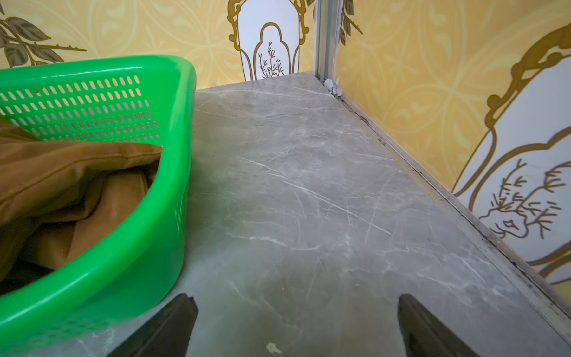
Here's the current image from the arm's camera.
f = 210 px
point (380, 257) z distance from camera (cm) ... 18.2
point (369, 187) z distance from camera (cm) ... 23.7
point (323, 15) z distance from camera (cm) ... 41.4
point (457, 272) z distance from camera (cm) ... 17.2
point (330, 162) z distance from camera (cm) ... 26.4
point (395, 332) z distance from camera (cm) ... 14.5
